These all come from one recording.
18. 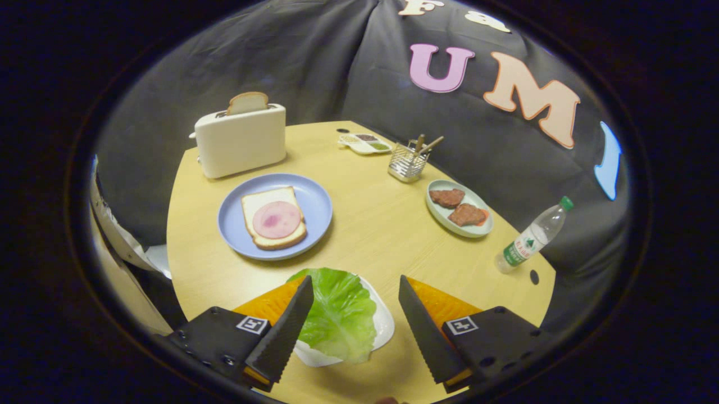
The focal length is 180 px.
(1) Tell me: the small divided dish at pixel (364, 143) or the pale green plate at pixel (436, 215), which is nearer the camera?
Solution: pale green plate
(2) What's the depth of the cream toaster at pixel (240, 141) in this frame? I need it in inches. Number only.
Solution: 12.3
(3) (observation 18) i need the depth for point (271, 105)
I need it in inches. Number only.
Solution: 13.8
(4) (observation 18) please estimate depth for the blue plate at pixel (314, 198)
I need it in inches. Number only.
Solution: 13.8
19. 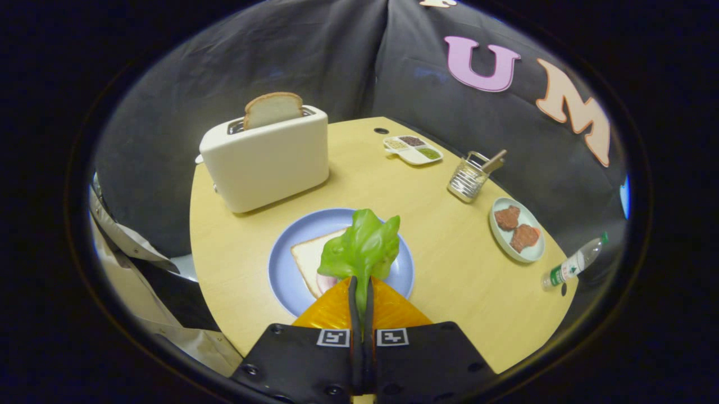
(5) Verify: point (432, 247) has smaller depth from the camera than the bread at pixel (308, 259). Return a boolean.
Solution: false
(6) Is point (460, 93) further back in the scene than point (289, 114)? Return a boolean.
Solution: true
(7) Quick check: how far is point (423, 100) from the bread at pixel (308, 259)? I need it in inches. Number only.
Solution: 29.9
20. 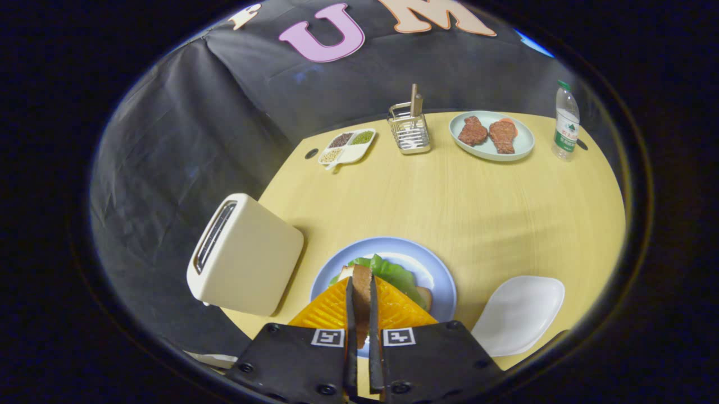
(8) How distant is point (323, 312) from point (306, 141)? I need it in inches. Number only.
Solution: 30.0
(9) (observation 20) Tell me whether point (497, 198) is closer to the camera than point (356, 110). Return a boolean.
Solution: true
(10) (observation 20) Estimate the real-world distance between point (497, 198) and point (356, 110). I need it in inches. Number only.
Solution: 23.9
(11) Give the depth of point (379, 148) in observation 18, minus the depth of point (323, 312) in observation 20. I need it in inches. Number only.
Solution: 20.2
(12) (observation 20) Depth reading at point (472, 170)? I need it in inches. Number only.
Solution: 12.0
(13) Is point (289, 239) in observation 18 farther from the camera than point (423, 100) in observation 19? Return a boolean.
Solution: false
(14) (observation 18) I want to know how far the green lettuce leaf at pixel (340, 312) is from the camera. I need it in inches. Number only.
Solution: 7.7
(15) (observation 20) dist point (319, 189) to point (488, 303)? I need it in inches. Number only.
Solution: 17.0
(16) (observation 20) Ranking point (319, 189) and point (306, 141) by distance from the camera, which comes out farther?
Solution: point (306, 141)
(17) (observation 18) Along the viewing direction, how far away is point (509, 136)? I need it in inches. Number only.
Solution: 16.3
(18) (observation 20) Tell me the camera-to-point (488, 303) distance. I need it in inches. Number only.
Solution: 6.7
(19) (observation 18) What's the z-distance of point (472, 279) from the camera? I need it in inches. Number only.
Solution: 11.4
